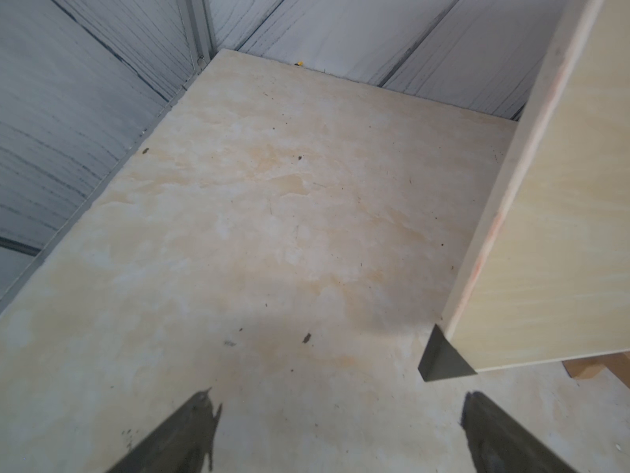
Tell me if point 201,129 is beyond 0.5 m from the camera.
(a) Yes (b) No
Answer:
b
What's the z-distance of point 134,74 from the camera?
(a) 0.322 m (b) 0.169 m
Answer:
a
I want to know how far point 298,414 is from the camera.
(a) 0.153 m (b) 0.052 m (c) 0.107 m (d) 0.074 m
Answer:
a
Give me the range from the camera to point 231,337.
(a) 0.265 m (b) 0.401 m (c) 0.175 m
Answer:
c
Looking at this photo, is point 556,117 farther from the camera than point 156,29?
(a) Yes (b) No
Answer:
b
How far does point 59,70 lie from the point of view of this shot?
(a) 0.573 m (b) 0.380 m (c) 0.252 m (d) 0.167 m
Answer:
c
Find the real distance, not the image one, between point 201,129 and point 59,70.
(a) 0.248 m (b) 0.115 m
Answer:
b
